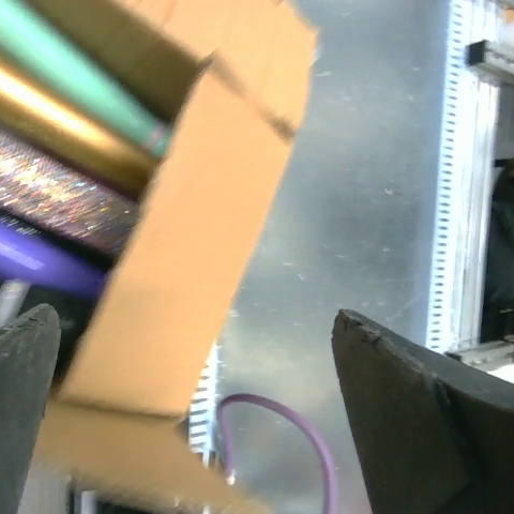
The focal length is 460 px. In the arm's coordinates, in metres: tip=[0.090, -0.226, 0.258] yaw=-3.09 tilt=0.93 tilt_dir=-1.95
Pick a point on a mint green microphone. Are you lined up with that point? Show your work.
Mint green microphone: pixel (6, 20)
Spot straight below the gripper: (115, 288)
Error right in the picture ≈ -0.039 m
Error up in the picture ≈ 0.141 m
Picture right, in the arm's axes = (cos(yaw), sin(yaw)) = (cos(-3.09), sin(-3.09)) = (-0.999, -0.052)
Picture up, in the arm's axes = (-sin(yaw), cos(yaw)) = (0.052, -0.999)
Move = error right × picture right + error up × picture up = -0.039 × (-0.999, -0.052) + 0.141 × (0.052, -0.999) = (0.046, -0.139) m
New position = tip + move = (0.090, -0.226) + (0.046, -0.139) = (0.136, -0.365) m
Length of the move = √(0.046² + (-0.139)²) = 0.146 m
Lined up (within 0.02 m)? 0.146 ≥ 0.02, so no
